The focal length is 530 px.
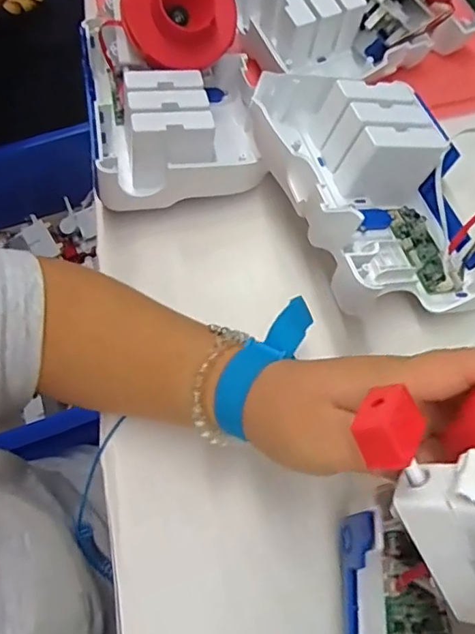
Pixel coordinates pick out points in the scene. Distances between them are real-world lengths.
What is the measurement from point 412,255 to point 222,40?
0.714 feet

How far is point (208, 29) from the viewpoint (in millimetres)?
375

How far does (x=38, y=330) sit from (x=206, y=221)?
6.25 inches

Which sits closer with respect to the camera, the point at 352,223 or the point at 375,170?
the point at 352,223

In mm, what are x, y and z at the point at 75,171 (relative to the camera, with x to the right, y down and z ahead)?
(-238, -215, 750)

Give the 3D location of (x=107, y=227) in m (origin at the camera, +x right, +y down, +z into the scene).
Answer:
(-0.102, -0.071, 0.405)

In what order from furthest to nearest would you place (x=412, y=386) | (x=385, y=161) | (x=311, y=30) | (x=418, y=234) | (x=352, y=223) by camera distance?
1. (x=311, y=30)
2. (x=418, y=234)
3. (x=385, y=161)
4. (x=352, y=223)
5. (x=412, y=386)

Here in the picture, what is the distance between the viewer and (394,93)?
366 mm

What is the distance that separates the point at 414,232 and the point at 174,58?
0.739 ft

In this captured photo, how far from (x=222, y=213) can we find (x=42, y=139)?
425 mm

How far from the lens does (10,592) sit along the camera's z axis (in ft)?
0.813

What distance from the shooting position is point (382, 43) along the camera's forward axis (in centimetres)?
44.2

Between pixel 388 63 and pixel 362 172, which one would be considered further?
pixel 388 63

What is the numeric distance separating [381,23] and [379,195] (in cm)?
18.0

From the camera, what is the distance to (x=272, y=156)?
37.6 centimetres

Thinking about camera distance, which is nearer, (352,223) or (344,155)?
(352,223)

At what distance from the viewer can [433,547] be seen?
20.1cm

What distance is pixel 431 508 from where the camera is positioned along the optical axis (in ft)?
0.628

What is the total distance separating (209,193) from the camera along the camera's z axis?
395 millimetres

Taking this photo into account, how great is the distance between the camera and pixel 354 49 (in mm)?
460

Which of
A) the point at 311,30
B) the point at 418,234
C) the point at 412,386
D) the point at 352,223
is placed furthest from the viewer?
the point at 311,30

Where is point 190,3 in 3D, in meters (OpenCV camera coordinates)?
(-0.036, -0.244, 0.388)
